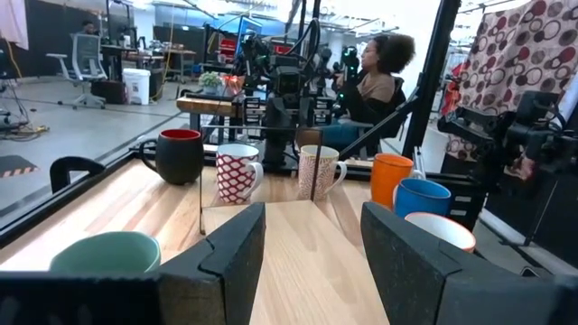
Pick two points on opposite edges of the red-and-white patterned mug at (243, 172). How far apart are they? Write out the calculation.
Actual size ≈ 9.2 cm
Endpoints: (216, 174), (262, 171)
Size in the image = √((262 − 216)² + (174 − 171)²) = 46 px
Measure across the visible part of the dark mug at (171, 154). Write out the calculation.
Actual size ≈ 12.4 cm
Endpoints: (171, 129), (171, 183)
Size in the image = 183 − 129 = 54 px
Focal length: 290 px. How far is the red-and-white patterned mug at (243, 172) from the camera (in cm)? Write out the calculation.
Distance from the camera = focal length × actual size ÷ size in the image = 290 × 9.2 ÷ 46 = 58.0 cm
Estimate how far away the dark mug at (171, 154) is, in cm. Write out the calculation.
Distance from the camera = focal length × actual size ÷ size in the image = 290 × 12.4 ÷ 54 = 66.6 cm
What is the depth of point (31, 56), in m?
4.81
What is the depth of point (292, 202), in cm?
53.0
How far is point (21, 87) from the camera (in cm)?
492.5
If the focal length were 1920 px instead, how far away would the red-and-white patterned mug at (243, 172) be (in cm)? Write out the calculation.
Distance from the camera = focal length × actual size ÷ size in the image = 1920 × 9.2 ÷ 46 = 384.0 cm
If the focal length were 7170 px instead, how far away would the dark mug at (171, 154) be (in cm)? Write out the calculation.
Distance from the camera = focal length × actual size ÷ size in the image = 7170 × 12.4 ÷ 54 = 1646.4 cm
